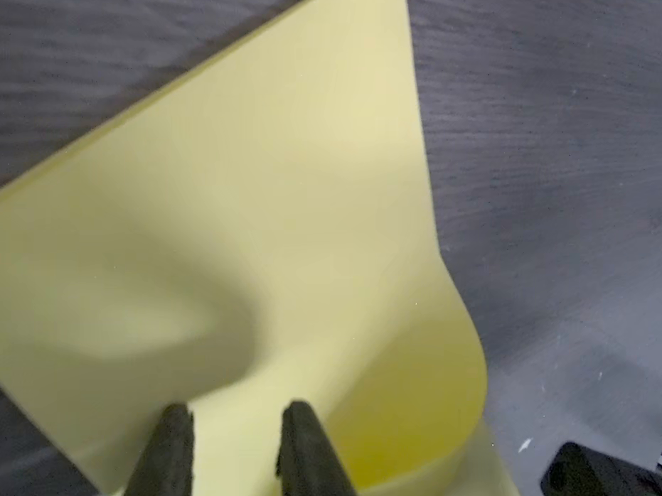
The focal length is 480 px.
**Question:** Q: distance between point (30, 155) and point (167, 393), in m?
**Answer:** around 0.051 meters

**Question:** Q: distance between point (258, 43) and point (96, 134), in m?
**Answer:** around 0.031 meters

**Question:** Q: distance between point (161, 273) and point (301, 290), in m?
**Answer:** around 0.036 meters

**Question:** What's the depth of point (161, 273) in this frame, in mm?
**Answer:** around 81 millimeters

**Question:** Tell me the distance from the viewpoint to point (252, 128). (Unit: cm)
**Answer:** around 8.3 centimeters

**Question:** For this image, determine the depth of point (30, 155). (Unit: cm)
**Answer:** around 5.9 centimeters

